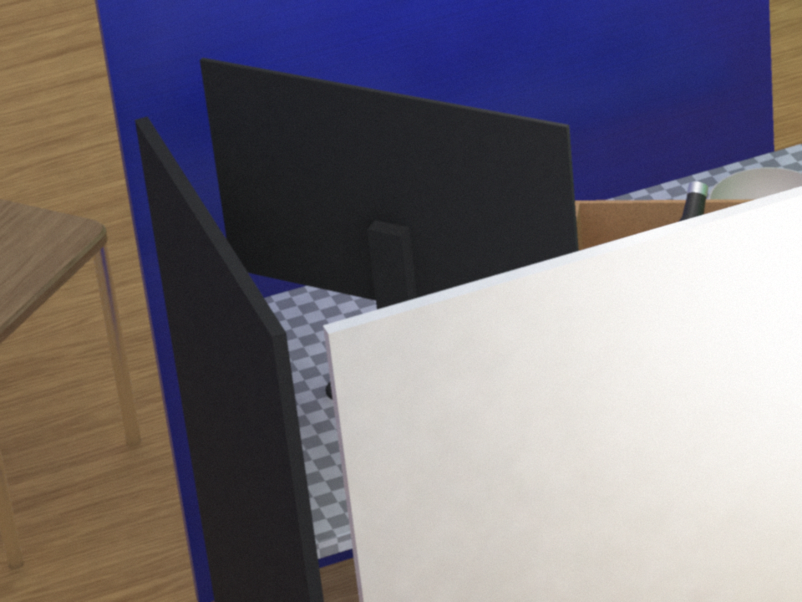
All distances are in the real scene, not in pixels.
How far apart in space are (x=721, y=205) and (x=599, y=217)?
0.187 m

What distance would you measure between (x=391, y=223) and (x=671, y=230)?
659mm

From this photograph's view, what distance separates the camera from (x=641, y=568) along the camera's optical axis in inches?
163.27

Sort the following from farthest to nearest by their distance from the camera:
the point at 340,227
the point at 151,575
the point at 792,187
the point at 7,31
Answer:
1. the point at 7,31
2. the point at 151,575
3. the point at 792,187
4. the point at 340,227

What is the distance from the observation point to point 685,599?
4205 millimetres

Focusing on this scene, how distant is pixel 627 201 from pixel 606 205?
0.105 ft

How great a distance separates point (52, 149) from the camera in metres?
6.572

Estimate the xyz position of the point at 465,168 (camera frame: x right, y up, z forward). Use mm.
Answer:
(90, 184, 4325)

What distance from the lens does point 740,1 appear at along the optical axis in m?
5.035

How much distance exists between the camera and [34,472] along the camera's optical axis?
221.27 inches

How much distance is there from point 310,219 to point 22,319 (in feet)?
2.907

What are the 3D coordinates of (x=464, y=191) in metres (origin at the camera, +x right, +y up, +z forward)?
(0.088, 0.153, 4.349)

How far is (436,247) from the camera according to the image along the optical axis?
14.535 ft

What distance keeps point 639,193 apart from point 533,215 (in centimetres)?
69.3

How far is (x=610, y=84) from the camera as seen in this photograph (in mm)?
5026

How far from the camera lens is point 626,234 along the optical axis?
4762 mm

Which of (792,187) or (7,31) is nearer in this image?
(792,187)

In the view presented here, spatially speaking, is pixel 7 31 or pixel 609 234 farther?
pixel 7 31

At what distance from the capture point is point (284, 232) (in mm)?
4558

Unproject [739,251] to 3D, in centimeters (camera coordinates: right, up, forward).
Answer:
(42.7, 6.3, 393.6)

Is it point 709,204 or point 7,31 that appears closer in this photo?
point 709,204

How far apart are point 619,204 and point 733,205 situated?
0.563 feet

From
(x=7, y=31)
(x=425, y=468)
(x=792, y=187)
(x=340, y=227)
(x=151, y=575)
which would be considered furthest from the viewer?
(x=7, y=31)
